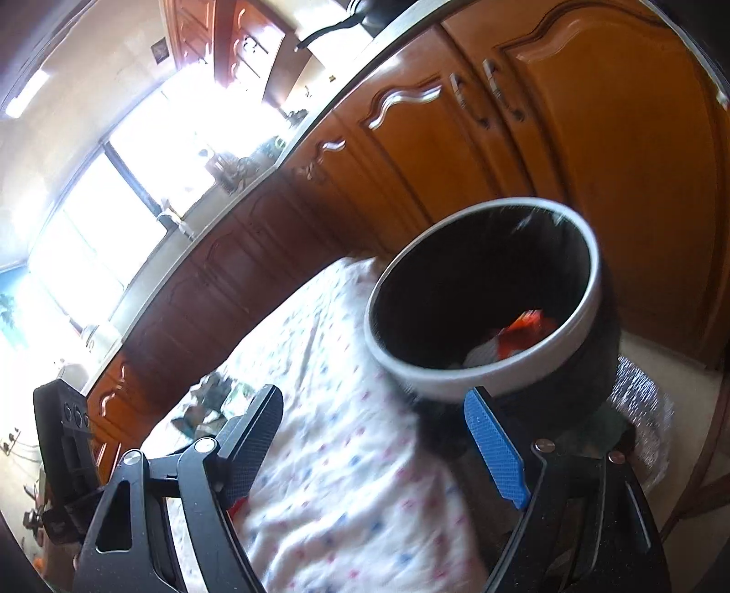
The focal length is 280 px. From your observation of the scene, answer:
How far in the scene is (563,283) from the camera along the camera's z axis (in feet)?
0.724

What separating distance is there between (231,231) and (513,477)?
63.75 inches

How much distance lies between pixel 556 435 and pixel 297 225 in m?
1.589

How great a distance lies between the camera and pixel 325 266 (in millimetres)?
1679

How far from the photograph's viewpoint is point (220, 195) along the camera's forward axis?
1.637m

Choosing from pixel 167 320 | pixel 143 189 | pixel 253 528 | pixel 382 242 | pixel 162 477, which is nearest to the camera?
pixel 162 477

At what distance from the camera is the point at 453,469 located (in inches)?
6.68

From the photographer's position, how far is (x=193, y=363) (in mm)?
1448

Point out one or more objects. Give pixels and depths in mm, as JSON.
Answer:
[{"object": "orange wrapper", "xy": [525, 333], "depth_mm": 195}]

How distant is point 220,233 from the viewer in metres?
1.348

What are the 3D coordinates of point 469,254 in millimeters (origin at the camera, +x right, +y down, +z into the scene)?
(108, -64, 288)

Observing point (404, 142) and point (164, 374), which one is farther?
point (164, 374)

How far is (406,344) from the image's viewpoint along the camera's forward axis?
0.824ft

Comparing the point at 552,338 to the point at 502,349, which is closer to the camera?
the point at 552,338

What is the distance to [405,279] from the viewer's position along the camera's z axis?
28.3 cm

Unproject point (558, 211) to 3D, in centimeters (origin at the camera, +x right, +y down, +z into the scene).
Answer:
(15.6, -8.4, 18.4)

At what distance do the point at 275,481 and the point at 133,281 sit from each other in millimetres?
2245

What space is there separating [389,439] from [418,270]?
175 mm
